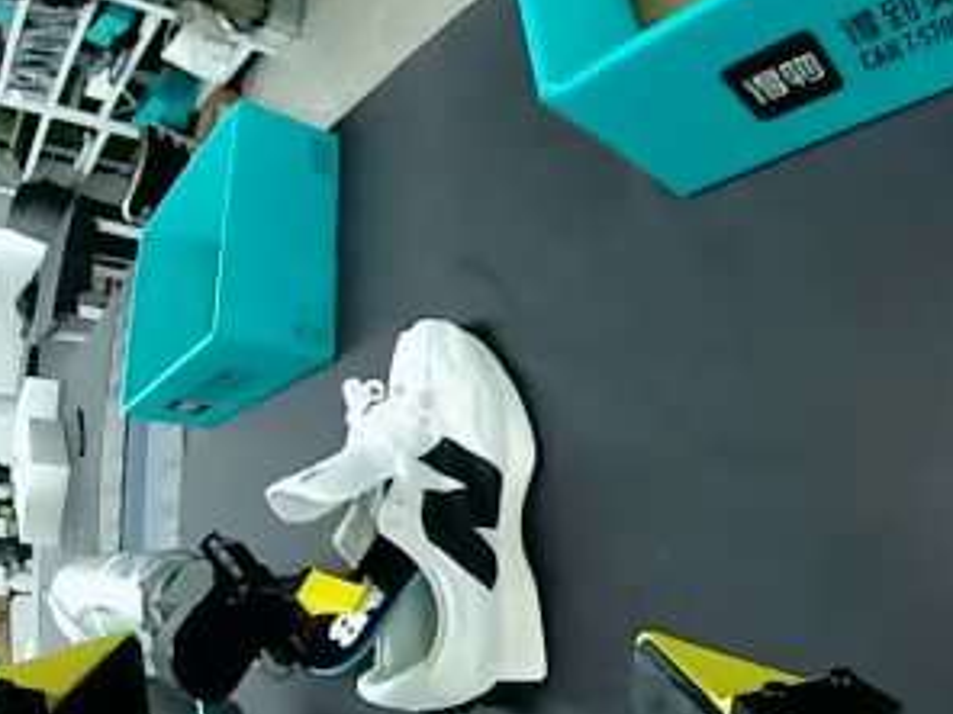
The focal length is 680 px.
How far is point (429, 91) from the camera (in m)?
0.65
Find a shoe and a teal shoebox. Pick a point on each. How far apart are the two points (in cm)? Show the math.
Shoe: at (439, 435), depth ≈ 46.1 cm
Teal shoebox: at (816, 59), depth ≈ 25.3 cm
Offset in the image plane ≈ 26.0 cm
Depth offset = 46.1 − 25.3 = 20.8 cm
Total distance = √(offset in the image plane² + depth offset²) = √(26.0² + 20.8²) = 33.3 cm
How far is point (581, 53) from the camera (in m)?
0.34
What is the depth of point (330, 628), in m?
0.46
